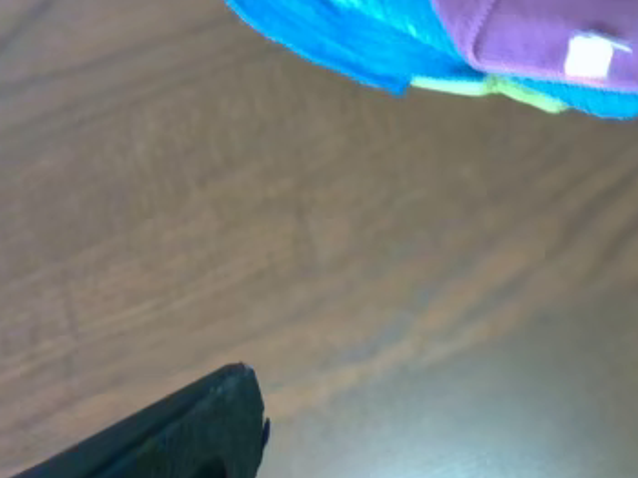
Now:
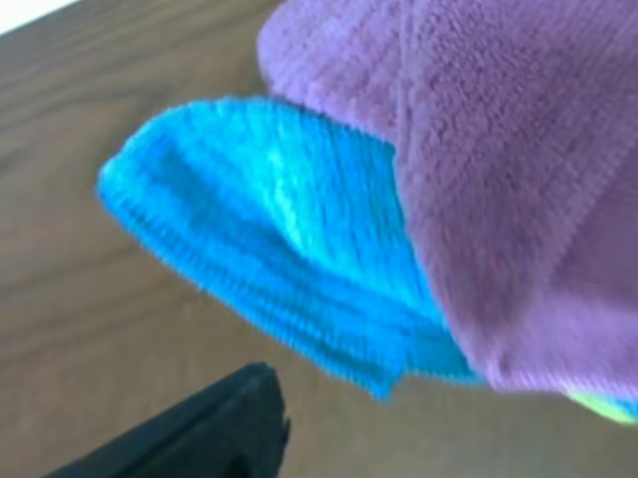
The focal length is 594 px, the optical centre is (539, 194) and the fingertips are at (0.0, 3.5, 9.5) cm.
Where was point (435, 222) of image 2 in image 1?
out of view
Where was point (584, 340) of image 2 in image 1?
[522, 43]
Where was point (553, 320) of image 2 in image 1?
[504, 28]
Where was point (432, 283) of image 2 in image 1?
out of view
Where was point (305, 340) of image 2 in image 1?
[345, 64]
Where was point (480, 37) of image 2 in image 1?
out of view
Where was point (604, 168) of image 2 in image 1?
out of view
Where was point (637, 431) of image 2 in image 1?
[559, 118]
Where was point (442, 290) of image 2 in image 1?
out of view
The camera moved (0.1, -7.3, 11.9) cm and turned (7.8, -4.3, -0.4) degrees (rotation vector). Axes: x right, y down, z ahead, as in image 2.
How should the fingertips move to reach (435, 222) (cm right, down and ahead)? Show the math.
Same point in image 1: out of view, so can't triangulate
Depth by eye ≈ 16.6 cm
Right of the camera = (x - centre x) × depth / focal length = (435 - 539) × 16.6 / 594 = -2.9 cm
Down from the camera = (y - centre y) × depth / focal length = (222 - 194) × 16.6 / 594 = 0.8 cm
From the fingertips = (right, down, depth) - fingertips = (-2.9, 0.8, 16.6) - (0.0, 3.5, 9.5) = (-2.9, -2.7, 7.1) cm
Is that point where the fingertips would close? no
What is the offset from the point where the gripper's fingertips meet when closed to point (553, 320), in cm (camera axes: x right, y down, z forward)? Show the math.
Same point in image 1: (504, 28)
Lens distortion: small
Corrected for the turn = (504, 28) rotated by (-7.8, 4.3, 0.4) degrees = (550, 113)
Shift in y = 113 - 320 = -207 px
Pixels from centre = 113 - 194 = -81 px
Depth = (focal length × move down - pixels from centre × move ahead) / shift = (594 × (-7.3) - (-81) × 11.9) / (-207) = (-4336.2 - (-963.9)) / (-207) = -3372.3 / (-207) = 16.3 cm
Right of the camera = (x - centre x) × depth / focal length = (553 - 539) × 16.3 / 594 = 0.4 cm
Down from the camera = (y - centre y) × depth / focal length = (320 - 194) × 16.3 / 594 = 3.5 cm
From the fingertips = (right, down, depth) - fingertips = (0.4, 3.5, 16.3) - (0.0, 3.5, 9.5) = (0.4, 0.0, 6.8) cm
Is that point where the fingertips would close? no
